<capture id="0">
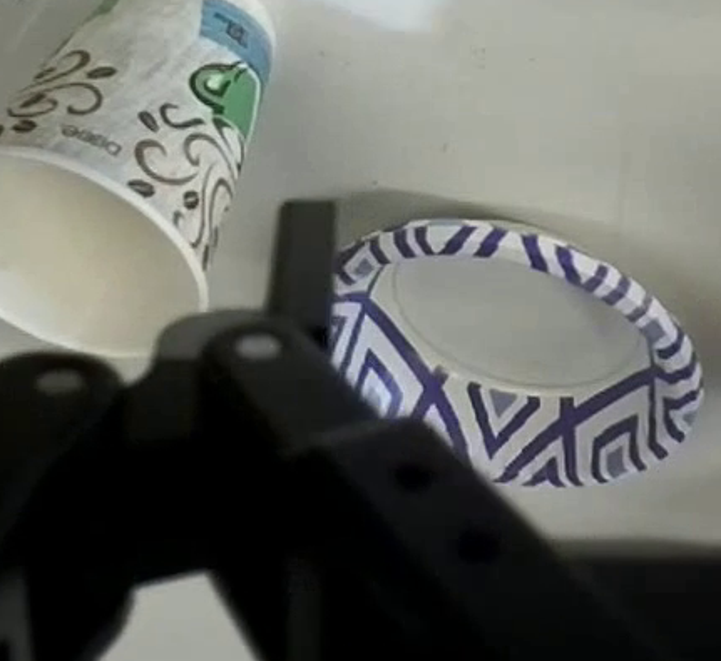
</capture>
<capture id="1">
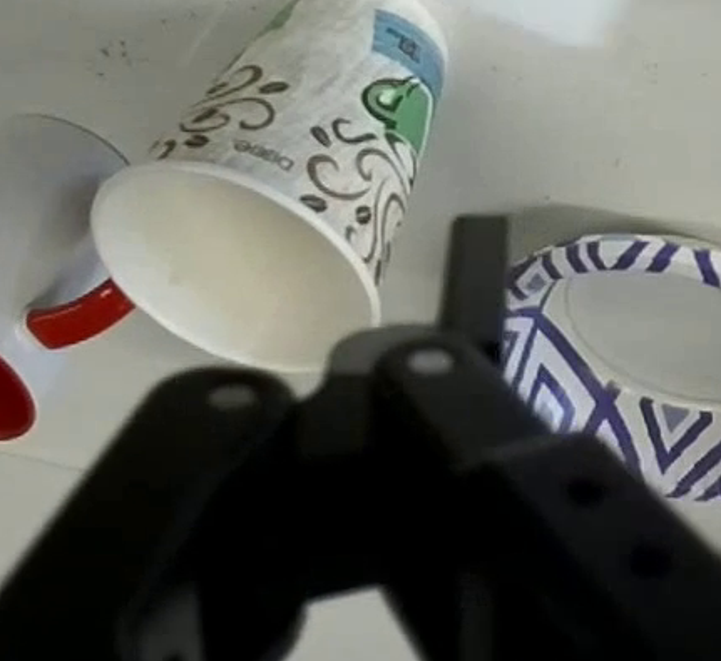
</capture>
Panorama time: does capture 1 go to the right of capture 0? No
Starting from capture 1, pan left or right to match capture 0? Right
